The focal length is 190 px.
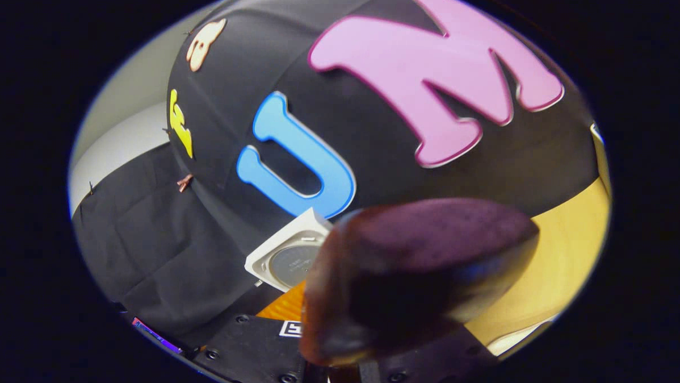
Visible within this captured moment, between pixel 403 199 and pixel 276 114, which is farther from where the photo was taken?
pixel 403 199

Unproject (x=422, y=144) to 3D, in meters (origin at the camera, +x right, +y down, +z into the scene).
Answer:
(0.129, -0.084, 0.254)

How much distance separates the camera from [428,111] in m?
0.21

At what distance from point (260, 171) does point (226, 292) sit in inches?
18.95

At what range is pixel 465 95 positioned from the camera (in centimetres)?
17.0

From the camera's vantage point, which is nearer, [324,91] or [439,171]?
[324,91]

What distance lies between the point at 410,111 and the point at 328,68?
13.9cm

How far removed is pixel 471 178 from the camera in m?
0.27

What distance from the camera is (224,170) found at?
1.484 feet

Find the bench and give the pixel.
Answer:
(565,258)

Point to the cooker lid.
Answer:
[290, 258]

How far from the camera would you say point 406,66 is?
0.17 m

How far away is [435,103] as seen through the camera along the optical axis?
0.20m

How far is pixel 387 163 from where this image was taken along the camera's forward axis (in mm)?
306

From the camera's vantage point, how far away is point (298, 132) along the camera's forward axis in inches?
12.00

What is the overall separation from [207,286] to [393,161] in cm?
67.2

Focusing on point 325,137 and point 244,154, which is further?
point 244,154

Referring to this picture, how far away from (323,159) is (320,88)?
0.488ft

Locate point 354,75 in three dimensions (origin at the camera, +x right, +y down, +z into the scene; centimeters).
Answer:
(2.2, -18.7, 20.8)
